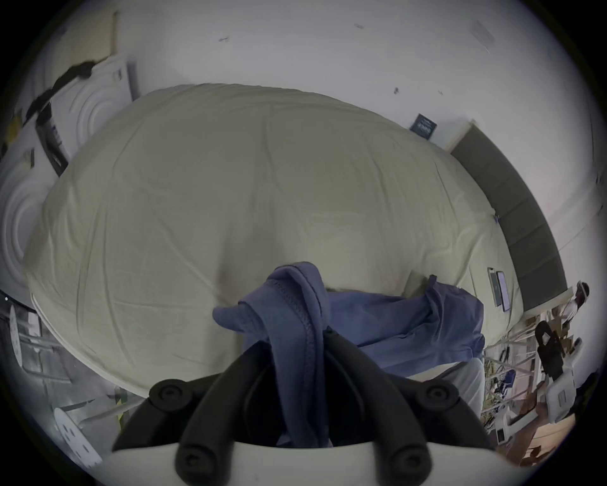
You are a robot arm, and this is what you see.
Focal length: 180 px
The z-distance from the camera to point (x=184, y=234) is 24 centimetres.
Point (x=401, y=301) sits 25 centimetres from the camera.
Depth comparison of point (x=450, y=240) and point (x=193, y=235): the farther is point (x=450, y=240).
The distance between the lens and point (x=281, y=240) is 27 centimetres.
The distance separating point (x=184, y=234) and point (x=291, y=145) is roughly 31 centimetres.
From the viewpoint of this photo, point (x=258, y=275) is 24 centimetres away.
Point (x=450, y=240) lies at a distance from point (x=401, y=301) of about 31 centimetres.
